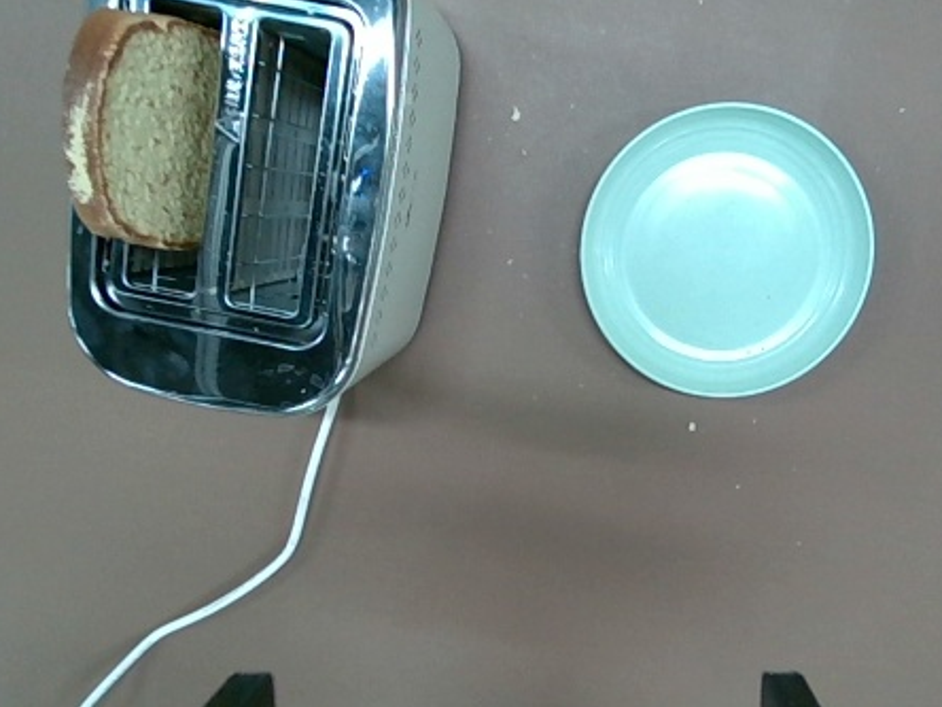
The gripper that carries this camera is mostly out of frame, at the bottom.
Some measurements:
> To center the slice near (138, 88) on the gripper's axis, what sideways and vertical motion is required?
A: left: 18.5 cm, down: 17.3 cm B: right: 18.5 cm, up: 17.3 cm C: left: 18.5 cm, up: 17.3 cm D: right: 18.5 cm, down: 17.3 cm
C
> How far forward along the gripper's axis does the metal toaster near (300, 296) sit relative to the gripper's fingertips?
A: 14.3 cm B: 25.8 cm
B
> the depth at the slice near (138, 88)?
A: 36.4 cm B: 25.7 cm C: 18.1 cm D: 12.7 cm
A
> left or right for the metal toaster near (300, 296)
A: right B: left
B
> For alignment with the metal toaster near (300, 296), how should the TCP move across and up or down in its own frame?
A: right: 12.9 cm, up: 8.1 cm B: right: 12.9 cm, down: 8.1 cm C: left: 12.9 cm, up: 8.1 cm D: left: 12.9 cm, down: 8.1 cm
C
